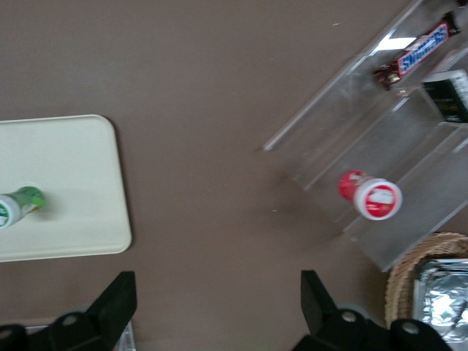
The sideways correction needed to align the end effector with the red canister seen at column 368, row 196 is 180 millimetres to the right.
Ignoring sideways offset, the red canister seen at column 368, row 196 is ahead of the fingertips along the approach axis by 213 millimetres.
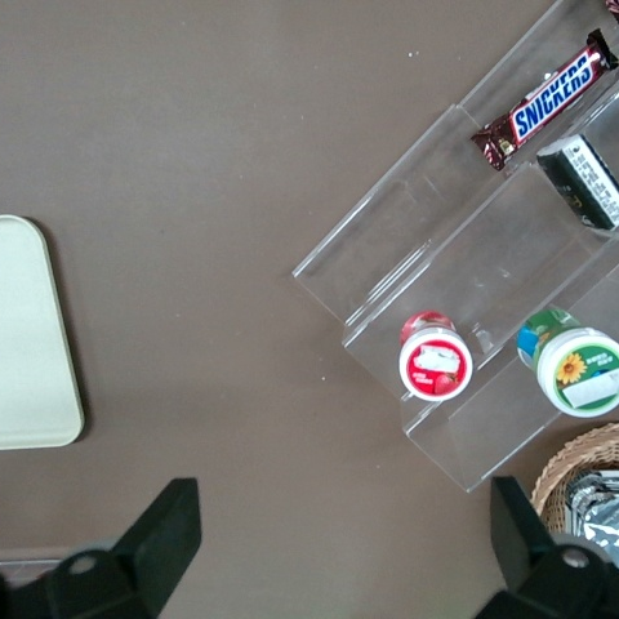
The sideways correction needed to align the end effector with the green gum seen at column 582, row 369 is 134 millimetres to the right.
Ignoring sideways offset, the green gum seen at column 582, row 369 is ahead of the fingertips along the approach axis by 151 millimetres.
